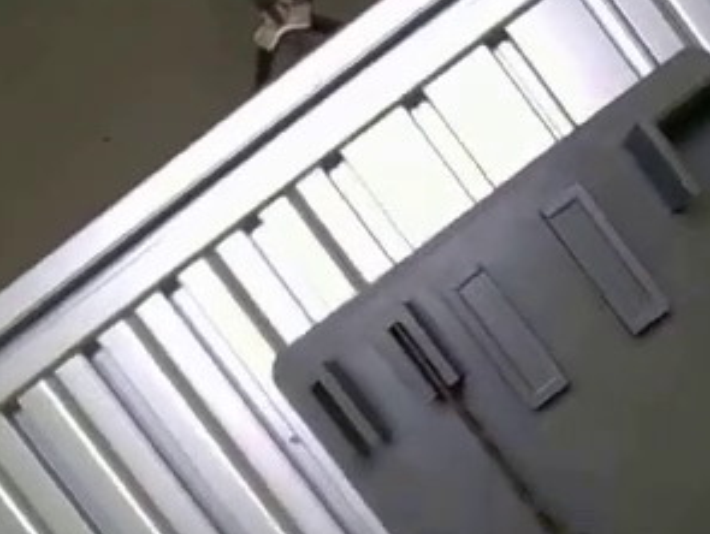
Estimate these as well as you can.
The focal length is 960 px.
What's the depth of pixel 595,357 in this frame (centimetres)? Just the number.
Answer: 34.9
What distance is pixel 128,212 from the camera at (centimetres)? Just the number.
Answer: 38.7
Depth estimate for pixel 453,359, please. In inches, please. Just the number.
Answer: 14.0
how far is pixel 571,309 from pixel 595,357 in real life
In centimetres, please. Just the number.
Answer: 2.0
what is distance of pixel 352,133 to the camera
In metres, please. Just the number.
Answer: 0.379
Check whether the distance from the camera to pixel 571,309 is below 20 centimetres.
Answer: No.
